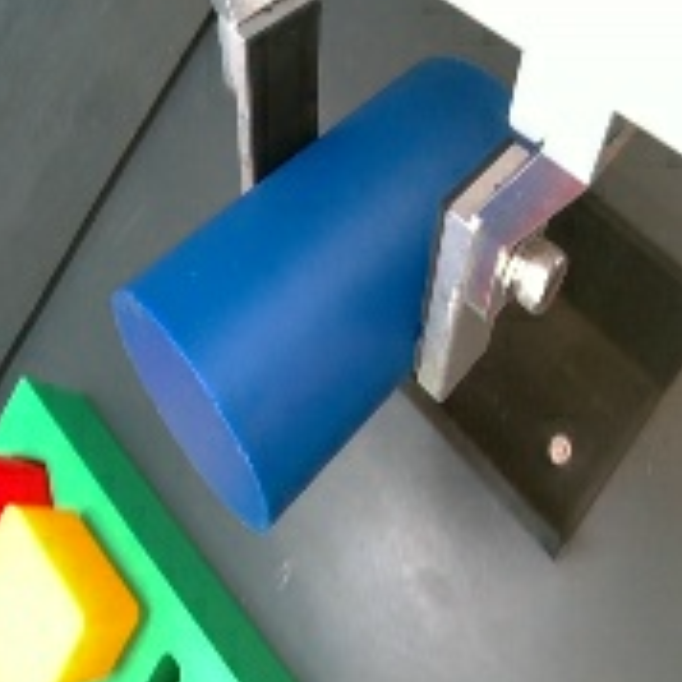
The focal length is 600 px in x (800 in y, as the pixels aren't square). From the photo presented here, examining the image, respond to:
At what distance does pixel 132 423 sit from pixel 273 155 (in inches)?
10.12

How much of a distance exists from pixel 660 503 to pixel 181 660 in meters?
0.234

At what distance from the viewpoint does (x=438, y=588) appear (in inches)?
11.87

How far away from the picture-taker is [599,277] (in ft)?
0.925

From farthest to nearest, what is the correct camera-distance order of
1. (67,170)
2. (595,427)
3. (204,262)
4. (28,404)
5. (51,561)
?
(67,170) > (28,404) > (595,427) > (51,561) > (204,262)

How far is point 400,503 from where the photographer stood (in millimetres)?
315

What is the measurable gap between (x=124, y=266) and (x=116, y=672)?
19.9cm

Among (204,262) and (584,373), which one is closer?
(204,262)

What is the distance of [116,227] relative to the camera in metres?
0.409

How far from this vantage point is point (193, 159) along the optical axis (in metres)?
0.398

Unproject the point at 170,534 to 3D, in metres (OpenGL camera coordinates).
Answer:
(-0.098, -0.083, -0.337)

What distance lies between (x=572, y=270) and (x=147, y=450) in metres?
0.257

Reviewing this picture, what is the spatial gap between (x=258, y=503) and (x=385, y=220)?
57mm

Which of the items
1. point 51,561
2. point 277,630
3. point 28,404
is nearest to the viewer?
point 51,561

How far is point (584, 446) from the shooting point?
0.935 ft

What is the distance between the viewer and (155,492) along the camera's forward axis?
36.4cm

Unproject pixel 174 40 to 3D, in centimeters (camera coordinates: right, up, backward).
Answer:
(-11.1, 14.9, -40.1)

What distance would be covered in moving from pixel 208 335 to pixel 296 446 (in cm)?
2.5

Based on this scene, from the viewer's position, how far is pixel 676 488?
27.6cm

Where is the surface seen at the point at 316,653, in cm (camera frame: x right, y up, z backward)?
(-1.3, -12.6, -31.6)

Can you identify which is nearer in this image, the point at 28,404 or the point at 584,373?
the point at 584,373

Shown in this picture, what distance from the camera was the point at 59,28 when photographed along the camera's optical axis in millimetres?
378

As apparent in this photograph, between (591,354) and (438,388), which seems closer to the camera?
(438,388)
